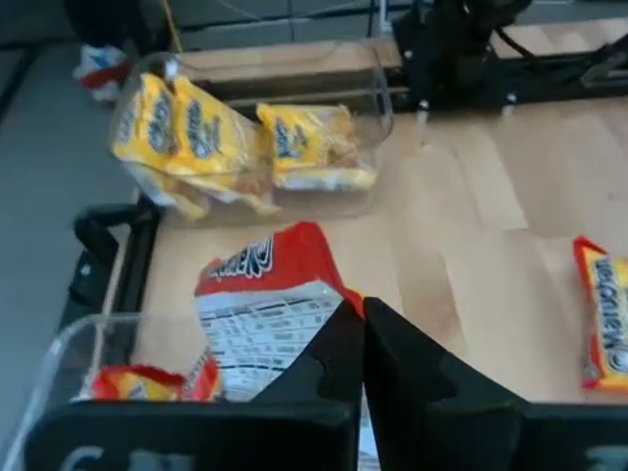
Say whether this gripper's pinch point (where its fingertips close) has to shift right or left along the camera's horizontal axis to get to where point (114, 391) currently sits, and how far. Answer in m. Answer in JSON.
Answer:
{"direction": "left", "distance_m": 0.133}

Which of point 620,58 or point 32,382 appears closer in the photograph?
point 620,58

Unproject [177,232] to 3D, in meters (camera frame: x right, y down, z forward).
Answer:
(-0.143, -0.003, 0.445)

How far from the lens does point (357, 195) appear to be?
45.7cm

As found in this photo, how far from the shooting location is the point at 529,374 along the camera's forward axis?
337mm

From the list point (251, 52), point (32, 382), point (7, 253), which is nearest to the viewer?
point (251, 52)

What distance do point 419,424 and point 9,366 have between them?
1.520 meters

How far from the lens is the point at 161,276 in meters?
0.413

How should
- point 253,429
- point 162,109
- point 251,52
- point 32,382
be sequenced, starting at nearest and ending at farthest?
point 253,429
point 162,109
point 251,52
point 32,382

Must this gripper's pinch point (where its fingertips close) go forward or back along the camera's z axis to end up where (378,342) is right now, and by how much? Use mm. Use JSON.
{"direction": "back", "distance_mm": 28}

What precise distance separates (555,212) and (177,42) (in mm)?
2208

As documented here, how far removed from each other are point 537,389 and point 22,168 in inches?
79.93

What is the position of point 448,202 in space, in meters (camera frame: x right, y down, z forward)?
(0.143, -0.036, 0.449)

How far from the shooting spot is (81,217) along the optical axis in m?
0.425

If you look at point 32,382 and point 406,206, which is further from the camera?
point 32,382

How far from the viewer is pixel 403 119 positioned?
532mm

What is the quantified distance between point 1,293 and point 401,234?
1.482 meters

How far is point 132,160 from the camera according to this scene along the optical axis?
1.207 feet

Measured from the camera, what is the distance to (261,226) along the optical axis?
17.48 inches

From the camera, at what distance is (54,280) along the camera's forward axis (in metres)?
1.407

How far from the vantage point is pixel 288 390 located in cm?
6.1

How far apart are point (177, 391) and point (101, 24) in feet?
7.190

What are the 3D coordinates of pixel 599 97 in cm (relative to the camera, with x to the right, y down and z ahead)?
(36.6, -17.7, 53.4)

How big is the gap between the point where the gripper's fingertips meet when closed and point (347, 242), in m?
0.317

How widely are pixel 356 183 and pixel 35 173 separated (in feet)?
5.817

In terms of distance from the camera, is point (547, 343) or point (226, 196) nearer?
point (547, 343)

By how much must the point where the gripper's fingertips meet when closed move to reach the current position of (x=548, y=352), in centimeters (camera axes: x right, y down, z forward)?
(18.4, 7.7, 23.8)
